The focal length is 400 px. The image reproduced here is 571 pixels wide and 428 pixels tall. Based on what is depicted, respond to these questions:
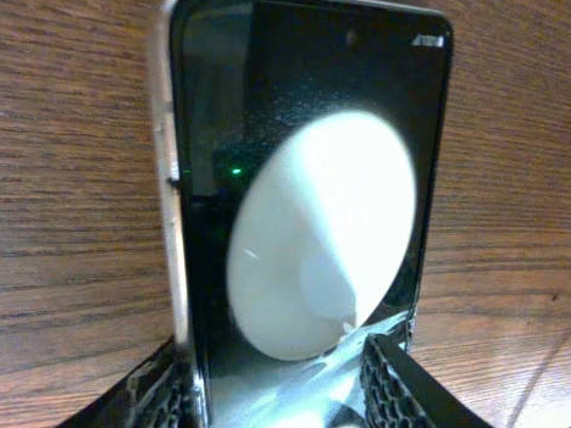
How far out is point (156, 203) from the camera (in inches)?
3.43

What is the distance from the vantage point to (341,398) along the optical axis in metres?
0.110

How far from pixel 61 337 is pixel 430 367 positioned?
12.1cm

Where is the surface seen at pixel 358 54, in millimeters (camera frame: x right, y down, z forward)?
(16, -35, 85)

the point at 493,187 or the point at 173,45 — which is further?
the point at 493,187

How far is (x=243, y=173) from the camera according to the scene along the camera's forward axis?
3.26 inches

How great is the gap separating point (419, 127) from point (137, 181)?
2.69 inches

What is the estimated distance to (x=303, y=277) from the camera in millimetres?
95

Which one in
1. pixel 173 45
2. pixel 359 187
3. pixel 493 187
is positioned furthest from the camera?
pixel 493 187

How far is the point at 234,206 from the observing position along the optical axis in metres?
0.084

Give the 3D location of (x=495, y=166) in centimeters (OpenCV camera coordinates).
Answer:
(6.8, -1.5, 12.7)

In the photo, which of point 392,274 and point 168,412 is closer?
point 168,412

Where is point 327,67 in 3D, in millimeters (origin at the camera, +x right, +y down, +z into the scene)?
(9, -31, 83)

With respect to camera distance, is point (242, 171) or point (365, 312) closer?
point (242, 171)

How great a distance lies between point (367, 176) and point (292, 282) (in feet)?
0.102

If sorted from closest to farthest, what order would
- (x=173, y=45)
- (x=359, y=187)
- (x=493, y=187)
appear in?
(x=173, y=45) → (x=359, y=187) → (x=493, y=187)

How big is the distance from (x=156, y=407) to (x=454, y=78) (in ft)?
0.353

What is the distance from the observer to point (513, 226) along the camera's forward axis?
0.139m

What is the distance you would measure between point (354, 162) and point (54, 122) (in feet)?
0.205

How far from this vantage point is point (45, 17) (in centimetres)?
7.0

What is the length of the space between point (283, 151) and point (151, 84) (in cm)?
3.0

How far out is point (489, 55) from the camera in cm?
11.2

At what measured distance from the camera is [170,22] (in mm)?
72
